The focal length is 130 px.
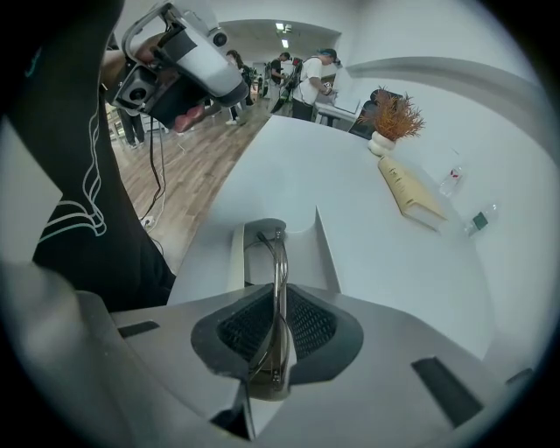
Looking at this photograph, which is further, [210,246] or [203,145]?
[203,145]

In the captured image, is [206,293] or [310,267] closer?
[206,293]

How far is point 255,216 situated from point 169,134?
341.7 centimetres

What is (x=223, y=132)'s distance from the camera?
2.083 meters

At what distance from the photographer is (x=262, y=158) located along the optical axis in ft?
0.881

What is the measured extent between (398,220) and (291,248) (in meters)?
0.237

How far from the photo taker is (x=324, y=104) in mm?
1362

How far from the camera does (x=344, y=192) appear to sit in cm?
23.6

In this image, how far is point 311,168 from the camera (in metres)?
0.270

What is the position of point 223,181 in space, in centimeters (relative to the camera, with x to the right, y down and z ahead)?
(-59.0, -40.8, 129.4)

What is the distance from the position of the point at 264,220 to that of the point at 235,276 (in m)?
0.070

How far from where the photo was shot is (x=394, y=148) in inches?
15.07

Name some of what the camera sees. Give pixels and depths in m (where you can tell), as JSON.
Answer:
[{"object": "open glasses case", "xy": [325, 258]}, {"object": "tabletop", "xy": [367, 183], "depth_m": 0.276}]

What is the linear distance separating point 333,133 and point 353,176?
34.4 centimetres

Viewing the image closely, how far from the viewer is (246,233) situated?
0.492 ft

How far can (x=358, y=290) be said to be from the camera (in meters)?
0.134

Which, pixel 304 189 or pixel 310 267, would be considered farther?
pixel 304 189

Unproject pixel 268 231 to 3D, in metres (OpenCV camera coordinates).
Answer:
(-0.014, 0.013, 0.157)
